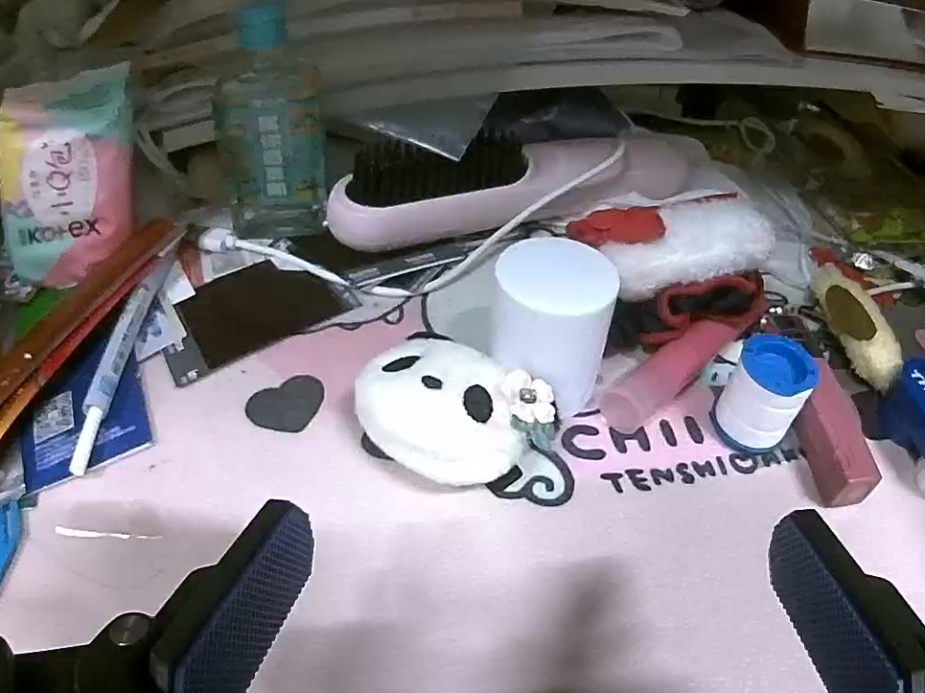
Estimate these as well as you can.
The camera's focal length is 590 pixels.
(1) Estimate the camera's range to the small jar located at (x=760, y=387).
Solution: It's 18.4 centimeters away.
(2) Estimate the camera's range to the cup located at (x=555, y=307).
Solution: It's 17.3 centimeters away.
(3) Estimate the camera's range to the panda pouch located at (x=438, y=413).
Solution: It's 16.7 centimeters away.
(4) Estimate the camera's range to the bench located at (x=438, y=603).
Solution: It's 15.4 centimeters away.
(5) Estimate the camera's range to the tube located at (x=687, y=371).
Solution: It's 21.5 centimeters away.
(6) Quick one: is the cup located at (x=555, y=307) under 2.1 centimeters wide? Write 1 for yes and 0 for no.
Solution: 0
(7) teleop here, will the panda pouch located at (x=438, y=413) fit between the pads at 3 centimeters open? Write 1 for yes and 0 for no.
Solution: 0
